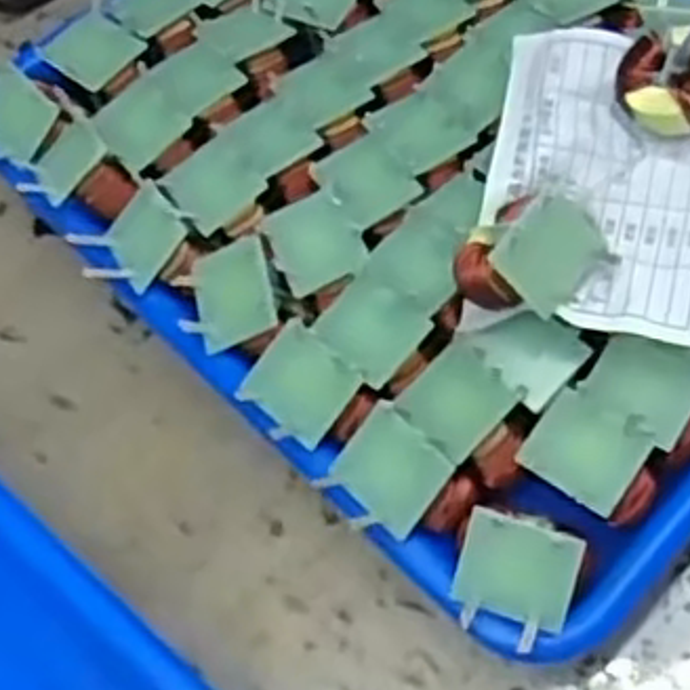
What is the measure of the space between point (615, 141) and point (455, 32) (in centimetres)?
9.0

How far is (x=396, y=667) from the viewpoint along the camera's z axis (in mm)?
428

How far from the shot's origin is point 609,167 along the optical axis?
1.430ft

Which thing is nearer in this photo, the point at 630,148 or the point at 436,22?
the point at 630,148

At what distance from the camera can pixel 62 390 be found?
0.495 metres

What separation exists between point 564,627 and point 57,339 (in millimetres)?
228

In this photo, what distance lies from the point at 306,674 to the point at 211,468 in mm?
80

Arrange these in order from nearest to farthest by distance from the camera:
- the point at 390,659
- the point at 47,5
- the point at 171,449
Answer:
the point at 390,659 < the point at 171,449 < the point at 47,5

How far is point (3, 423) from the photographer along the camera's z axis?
49.3cm

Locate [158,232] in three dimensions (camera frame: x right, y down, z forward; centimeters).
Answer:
(-6.6, -4.1, 46.4)

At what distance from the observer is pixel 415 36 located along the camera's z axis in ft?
1.607

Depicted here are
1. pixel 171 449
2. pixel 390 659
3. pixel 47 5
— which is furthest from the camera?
pixel 47 5

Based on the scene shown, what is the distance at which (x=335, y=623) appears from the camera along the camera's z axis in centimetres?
43.7

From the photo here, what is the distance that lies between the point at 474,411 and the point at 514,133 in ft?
0.336

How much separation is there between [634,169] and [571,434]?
0.097 m

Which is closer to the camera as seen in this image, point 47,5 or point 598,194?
point 598,194

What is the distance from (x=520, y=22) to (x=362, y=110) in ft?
0.231

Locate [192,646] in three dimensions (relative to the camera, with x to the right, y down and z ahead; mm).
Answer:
(-48, 97, 438)

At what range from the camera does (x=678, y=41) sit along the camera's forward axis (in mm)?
427

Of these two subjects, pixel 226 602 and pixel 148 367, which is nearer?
pixel 226 602

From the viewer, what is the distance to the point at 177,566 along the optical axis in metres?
0.453

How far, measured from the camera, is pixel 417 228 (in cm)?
44.9

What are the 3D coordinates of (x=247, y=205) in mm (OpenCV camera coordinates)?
(-36, -52, 468)
